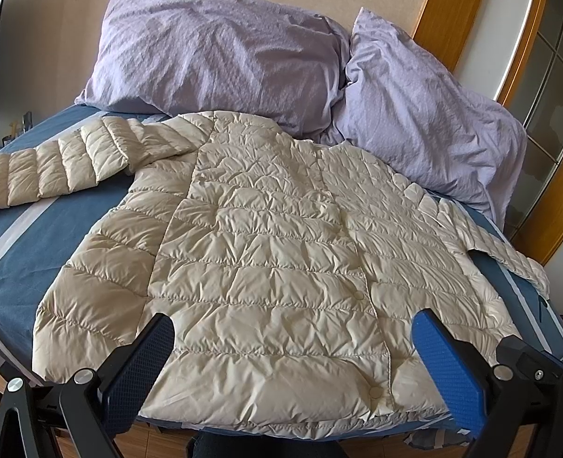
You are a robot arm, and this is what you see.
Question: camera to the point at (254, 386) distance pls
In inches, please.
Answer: 6.7

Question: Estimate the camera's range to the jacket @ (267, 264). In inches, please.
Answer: 10.5

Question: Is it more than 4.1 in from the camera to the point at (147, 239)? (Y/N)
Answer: Y

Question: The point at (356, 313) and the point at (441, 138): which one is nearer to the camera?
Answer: point at (356, 313)

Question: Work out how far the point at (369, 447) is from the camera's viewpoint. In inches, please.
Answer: 25.4

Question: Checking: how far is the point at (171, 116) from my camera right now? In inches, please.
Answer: 21.8

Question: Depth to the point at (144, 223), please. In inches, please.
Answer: 10.4

